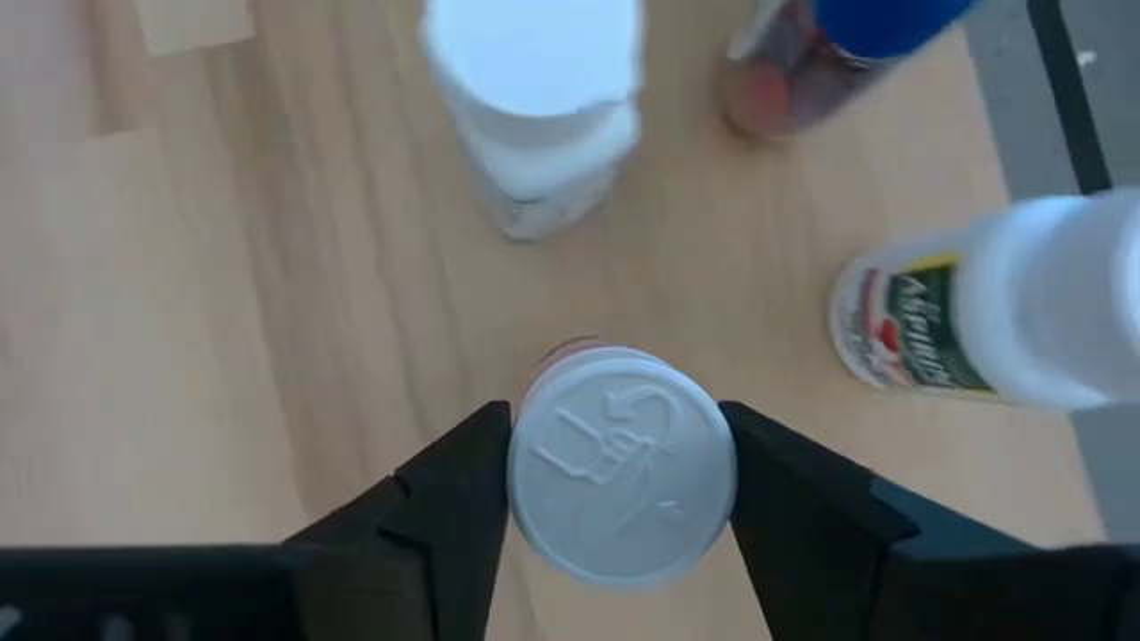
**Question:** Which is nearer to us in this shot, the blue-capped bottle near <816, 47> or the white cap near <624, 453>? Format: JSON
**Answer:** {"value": "white cap"}

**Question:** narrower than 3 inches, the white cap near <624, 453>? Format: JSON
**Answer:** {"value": true}

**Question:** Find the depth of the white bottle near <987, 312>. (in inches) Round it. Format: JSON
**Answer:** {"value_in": 5}

